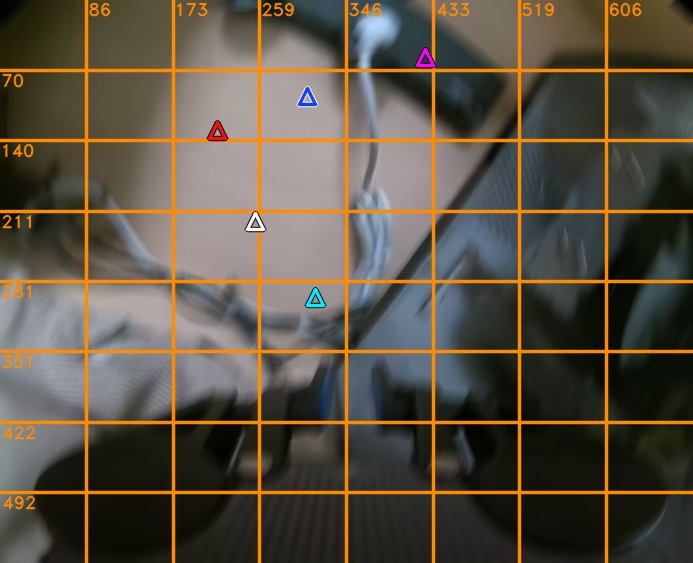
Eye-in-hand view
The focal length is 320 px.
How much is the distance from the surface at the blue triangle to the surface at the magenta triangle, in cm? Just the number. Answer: 12.5
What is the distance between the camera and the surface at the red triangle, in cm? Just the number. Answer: 28.3
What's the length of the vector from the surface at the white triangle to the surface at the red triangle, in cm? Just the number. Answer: 11.1
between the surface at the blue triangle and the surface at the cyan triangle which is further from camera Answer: surface at the cyan triangle
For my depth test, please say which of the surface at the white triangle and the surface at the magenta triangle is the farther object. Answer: surface at the white triangle
